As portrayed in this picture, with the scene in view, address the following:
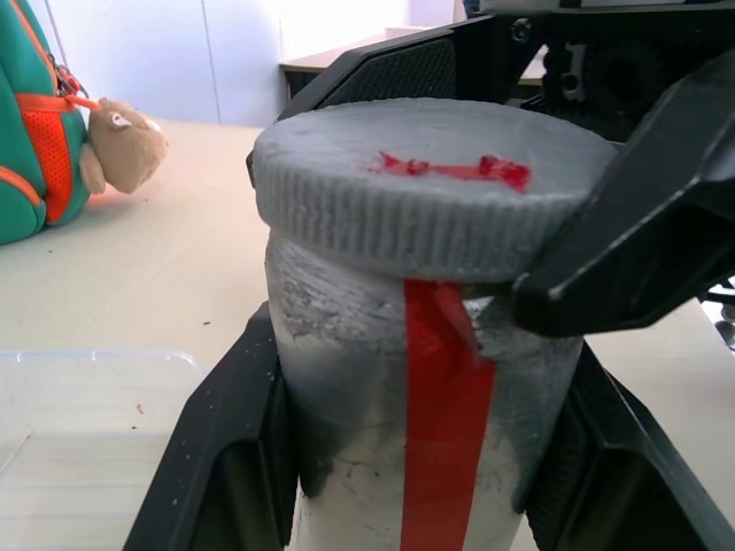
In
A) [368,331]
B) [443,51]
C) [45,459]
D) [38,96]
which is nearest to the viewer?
[368,331]

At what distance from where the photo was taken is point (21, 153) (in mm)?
366

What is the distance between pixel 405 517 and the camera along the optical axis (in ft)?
0.21

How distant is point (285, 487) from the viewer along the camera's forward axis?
6.8 cm

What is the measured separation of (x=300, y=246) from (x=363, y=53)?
0.161 feet

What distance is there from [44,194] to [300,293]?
0.44 m

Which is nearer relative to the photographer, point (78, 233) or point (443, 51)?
point (443, 51)

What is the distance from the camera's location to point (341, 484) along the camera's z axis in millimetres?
66

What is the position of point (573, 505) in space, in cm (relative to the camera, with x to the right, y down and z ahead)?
(2.8, 3.1, 6.1)

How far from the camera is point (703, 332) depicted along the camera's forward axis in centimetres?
30.4

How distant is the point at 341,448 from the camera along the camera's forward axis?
63 millimetres

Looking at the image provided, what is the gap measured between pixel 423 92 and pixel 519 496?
0.08 metres

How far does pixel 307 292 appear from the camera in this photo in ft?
0.19

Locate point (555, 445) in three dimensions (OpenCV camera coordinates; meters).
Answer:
(0.027, 0.025, 0.065)

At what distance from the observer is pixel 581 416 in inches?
2.38

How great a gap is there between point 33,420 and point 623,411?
0.878 feet

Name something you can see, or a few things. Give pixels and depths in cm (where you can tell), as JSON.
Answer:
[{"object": "plush toy", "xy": [121, 145], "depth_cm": 40.6}, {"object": "lid", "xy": [431, 184]}, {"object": "jar", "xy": [418, 459], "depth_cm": 6.0}, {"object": "box", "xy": [82, 447]}]

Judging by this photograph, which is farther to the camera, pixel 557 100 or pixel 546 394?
pixel 557 100
